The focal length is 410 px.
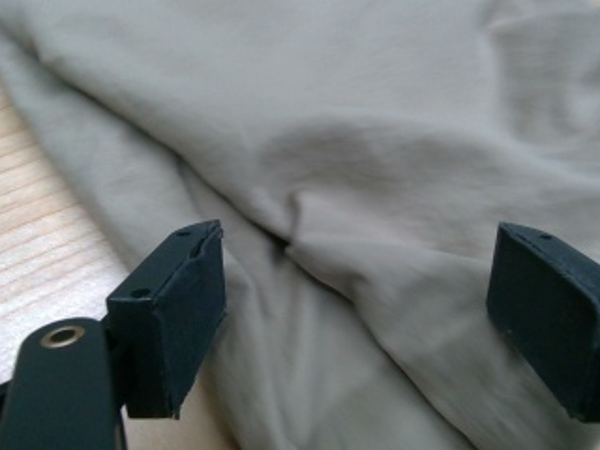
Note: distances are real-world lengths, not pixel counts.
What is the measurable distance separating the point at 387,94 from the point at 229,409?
5.15 inches

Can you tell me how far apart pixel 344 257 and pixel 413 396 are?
0.119 ft

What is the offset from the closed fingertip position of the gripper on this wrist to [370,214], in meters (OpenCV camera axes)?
(0.007, -0.011, 0.010)

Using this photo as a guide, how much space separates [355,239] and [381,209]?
2.0cm

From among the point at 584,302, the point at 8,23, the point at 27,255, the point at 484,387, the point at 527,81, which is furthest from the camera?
the point at 527,81

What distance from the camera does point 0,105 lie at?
5.72 inches

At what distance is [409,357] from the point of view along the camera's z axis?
0.094 metres

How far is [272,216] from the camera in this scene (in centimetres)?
11.4

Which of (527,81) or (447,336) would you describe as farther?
(527,81)

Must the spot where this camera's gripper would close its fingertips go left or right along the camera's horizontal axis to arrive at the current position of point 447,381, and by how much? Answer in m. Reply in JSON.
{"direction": "right", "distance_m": 0.019}

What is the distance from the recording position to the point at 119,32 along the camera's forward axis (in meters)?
0.150

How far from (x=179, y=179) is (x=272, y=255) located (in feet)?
0.123

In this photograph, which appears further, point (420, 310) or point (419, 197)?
point (419, 197)

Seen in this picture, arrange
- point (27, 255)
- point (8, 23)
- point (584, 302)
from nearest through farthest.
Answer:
point (584, 302)
point (27, 255)
point (8, 23)

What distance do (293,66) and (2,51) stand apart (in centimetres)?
10.5

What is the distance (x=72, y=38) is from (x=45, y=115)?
3.1cm

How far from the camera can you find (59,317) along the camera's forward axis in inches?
4.39

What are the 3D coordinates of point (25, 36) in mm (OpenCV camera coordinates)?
(-93, -64, 142)

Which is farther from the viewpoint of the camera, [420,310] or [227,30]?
[227,30]

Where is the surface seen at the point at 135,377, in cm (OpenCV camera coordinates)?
(-2.7, 2.5, 6.8)

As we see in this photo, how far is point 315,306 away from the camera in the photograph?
0.101m

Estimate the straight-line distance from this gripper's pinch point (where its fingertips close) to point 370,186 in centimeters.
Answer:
2.5

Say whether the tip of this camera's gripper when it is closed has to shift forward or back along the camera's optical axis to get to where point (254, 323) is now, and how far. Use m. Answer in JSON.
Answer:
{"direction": "back", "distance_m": 0.018}

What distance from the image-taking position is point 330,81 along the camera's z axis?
16.4 cm

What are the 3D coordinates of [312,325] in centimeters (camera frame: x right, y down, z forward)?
(0.3, 2.4, 9.8)

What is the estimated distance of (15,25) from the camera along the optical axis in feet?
0.479

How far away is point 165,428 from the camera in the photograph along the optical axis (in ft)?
0.332
